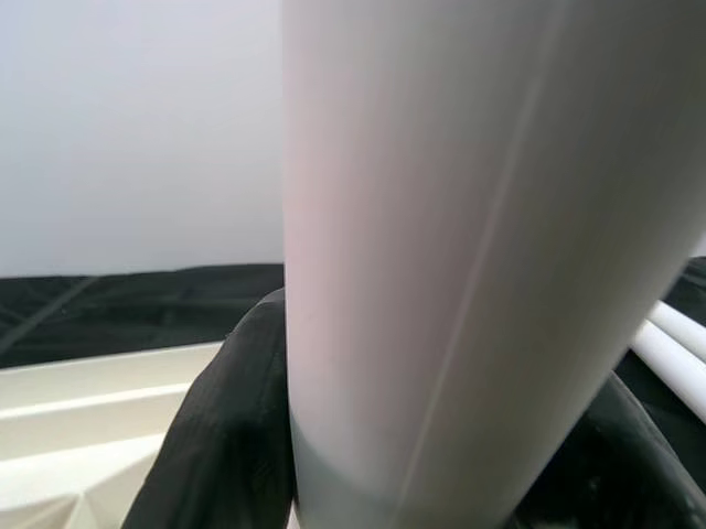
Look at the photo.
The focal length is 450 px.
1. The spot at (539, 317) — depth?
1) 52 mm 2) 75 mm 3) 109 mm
1)
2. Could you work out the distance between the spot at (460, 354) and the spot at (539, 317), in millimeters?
10 mm
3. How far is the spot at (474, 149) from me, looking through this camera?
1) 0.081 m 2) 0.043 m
2)
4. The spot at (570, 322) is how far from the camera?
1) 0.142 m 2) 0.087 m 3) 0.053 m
3)
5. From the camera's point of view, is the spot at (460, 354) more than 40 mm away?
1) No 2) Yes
2)
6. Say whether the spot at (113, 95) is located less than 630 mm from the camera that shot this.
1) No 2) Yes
2)
